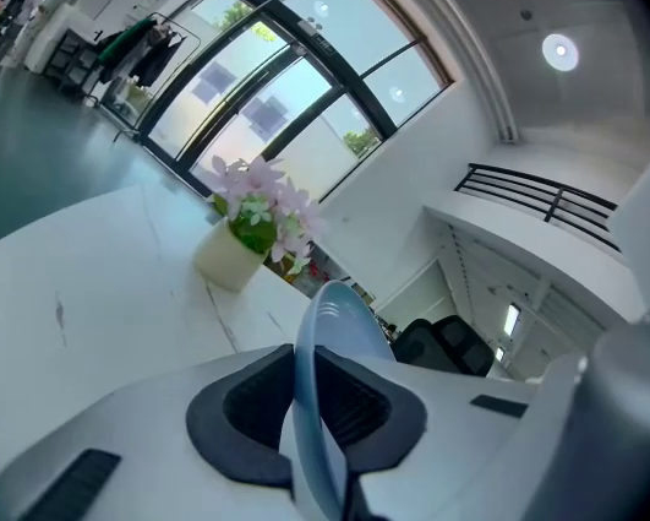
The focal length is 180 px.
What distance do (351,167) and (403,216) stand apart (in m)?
1.050

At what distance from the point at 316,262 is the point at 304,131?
1702 mm

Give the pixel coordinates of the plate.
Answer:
(331, 336)

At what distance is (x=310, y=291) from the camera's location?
1954 mm

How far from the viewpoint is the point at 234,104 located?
5.351 ft

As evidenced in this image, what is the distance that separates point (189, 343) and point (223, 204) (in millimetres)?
159

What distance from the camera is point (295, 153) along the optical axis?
216.6 cm

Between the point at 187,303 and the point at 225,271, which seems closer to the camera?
the point at 187,303

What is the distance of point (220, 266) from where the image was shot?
231 millimetres

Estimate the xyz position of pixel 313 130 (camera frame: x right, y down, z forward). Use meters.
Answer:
(-0.105, -1.687, 2.094)

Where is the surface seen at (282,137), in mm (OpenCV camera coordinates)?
(-503, -1541, 2004)

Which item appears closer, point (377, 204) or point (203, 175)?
point (203, 175)

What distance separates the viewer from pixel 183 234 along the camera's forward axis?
24.6cm

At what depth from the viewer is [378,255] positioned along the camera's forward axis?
2.883 meters

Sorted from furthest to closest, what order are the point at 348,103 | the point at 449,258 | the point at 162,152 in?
the point at 449,258
the point at 348,103
the point at 162,152

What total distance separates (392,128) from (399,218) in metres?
1.336

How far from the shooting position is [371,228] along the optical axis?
2636mm

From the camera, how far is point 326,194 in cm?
250.9
